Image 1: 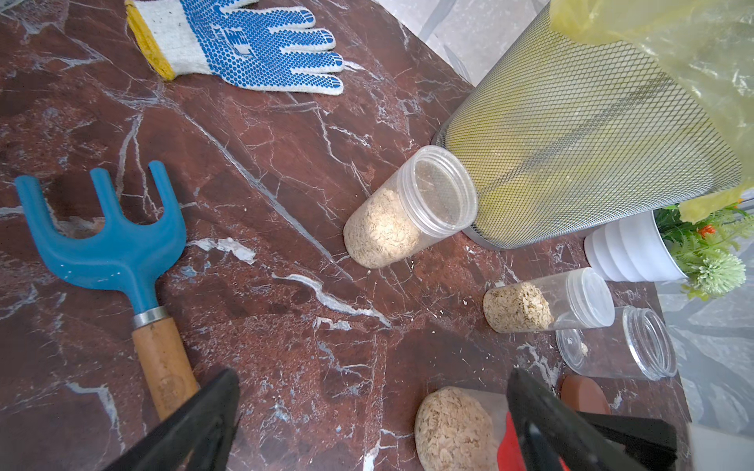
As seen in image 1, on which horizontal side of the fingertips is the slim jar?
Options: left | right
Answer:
right
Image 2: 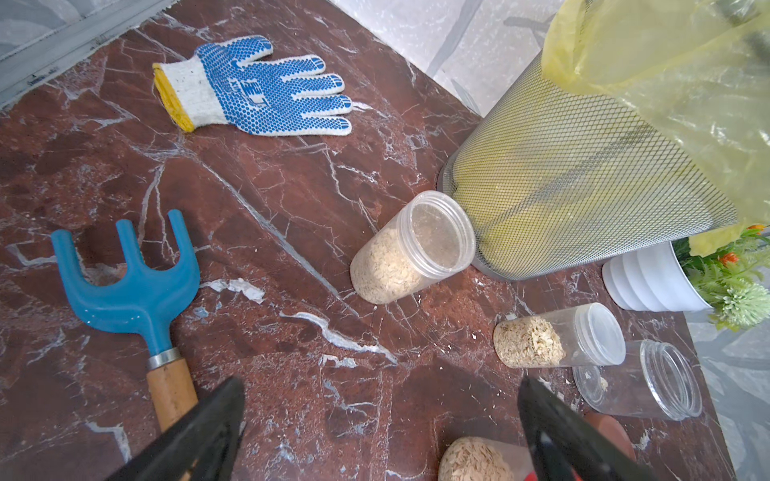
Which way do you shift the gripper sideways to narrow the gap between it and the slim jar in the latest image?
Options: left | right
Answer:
right
